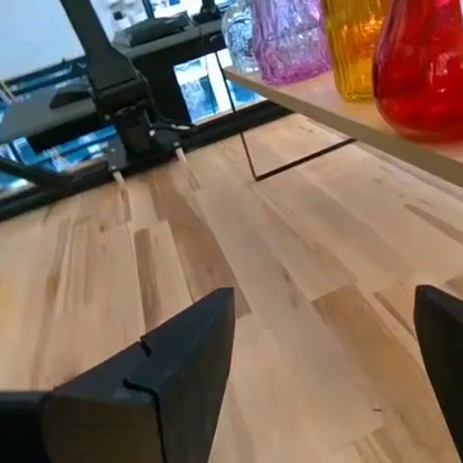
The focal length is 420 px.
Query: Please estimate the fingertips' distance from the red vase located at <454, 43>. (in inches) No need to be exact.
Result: ~5 in.
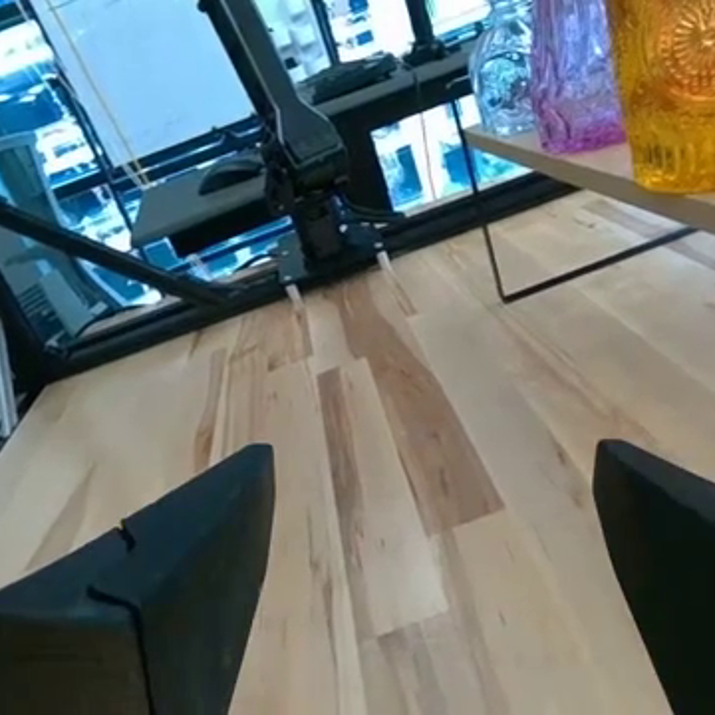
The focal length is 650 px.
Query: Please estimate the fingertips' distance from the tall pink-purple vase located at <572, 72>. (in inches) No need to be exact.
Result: ~11 in.
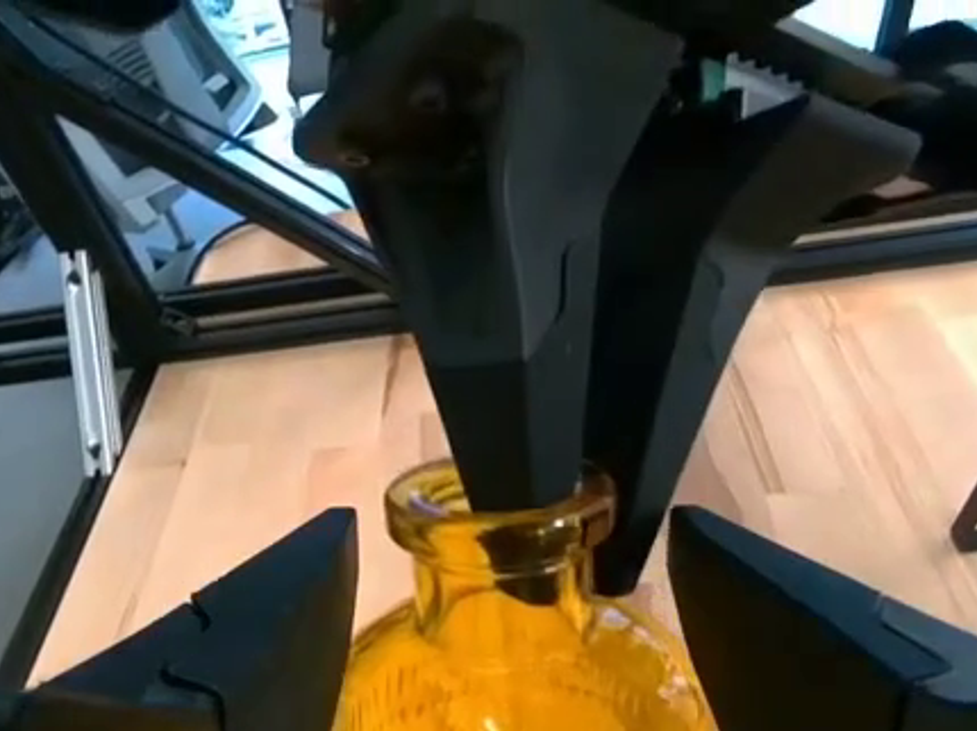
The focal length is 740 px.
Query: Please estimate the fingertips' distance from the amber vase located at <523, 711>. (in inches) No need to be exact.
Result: ~1 in.
